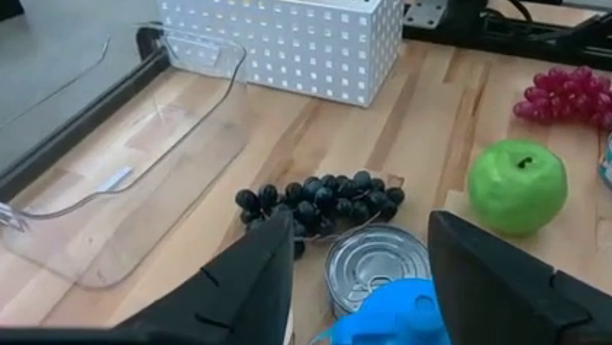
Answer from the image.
Between point (x=5, y=45) and point (x=460, y=73), what's the distance? Use centimeters. Round it.
About 283 centimetres
Depth check: is point (x=15, y=96) in front of point (x=324, y=293) from the camera's point of view?
No
In this picture, how far from the camera is point (x=106, y=215)? Use centimeters. Round it.
About 46 centimetres
